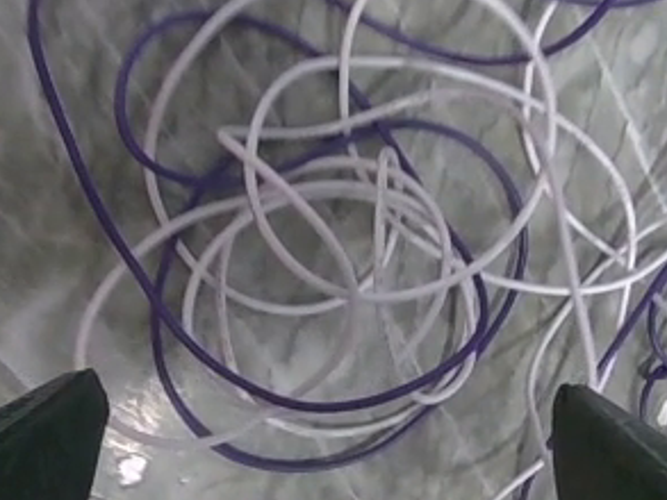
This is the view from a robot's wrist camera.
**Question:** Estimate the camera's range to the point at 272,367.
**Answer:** 19.3 cm

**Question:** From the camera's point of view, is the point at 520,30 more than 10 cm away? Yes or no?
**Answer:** yes

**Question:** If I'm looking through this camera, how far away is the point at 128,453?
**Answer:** 18.4 cm

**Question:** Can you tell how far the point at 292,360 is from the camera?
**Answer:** 19.4 cm

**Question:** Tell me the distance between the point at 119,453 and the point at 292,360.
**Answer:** 4.1 cm

